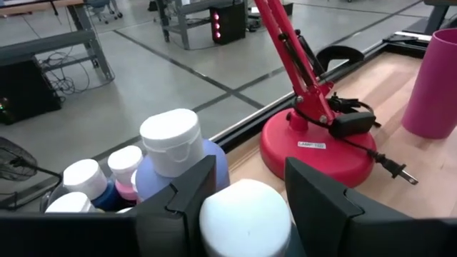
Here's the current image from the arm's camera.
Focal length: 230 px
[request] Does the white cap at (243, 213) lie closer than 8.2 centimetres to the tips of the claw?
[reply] Yep
